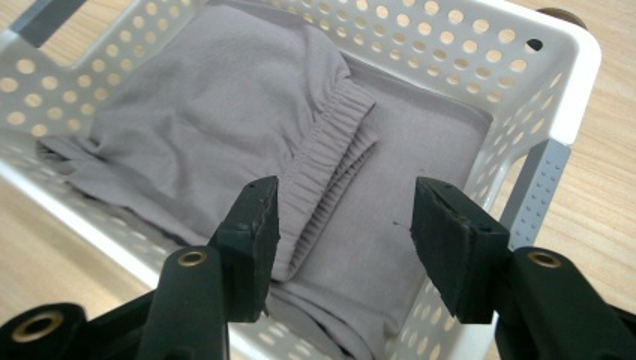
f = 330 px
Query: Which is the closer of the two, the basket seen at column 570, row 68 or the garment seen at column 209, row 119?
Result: the basket
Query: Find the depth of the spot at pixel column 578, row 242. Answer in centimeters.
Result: 20.7 cm
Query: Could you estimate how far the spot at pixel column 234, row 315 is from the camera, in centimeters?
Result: 7.5 cm
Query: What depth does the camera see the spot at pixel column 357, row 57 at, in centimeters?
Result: 25.6 cm
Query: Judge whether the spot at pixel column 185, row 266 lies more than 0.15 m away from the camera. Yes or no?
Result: no
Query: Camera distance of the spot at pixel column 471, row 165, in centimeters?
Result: 22.3 cm
